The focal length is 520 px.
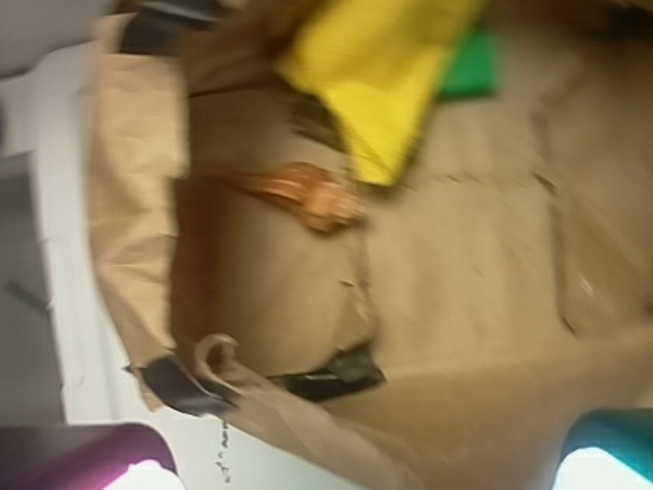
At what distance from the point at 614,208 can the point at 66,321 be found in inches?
11.78

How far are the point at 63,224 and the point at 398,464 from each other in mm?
234

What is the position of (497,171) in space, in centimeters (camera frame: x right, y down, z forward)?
(8.9, -3.9, 27.0)

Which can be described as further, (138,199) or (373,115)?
(373,115)

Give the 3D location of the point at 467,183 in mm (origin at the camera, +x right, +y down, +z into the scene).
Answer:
(74, -32, 271)

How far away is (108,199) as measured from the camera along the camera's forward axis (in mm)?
170

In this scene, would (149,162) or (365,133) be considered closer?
(149,162)

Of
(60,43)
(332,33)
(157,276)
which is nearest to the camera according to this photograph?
(157,276)

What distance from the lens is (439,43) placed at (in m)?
0.245

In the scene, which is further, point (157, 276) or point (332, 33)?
point (332, 33)

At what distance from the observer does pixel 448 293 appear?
26.7 cm

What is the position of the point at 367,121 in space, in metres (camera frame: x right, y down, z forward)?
(0.019, -0.058, 0.244)

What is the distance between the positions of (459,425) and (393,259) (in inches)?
3.54

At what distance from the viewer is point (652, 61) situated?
256 millimetres

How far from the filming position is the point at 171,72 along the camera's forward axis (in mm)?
168

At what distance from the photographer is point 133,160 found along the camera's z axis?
0.550 feet

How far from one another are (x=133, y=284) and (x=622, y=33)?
0.267 metres

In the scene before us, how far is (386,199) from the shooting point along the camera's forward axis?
27.4 centimetres

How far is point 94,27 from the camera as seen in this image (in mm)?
284

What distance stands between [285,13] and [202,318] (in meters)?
0.157

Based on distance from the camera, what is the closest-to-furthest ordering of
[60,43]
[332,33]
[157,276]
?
[157,276]
[332,33]
[60,43]

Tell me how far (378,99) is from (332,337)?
0.120 metres

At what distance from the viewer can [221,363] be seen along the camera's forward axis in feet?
0.494
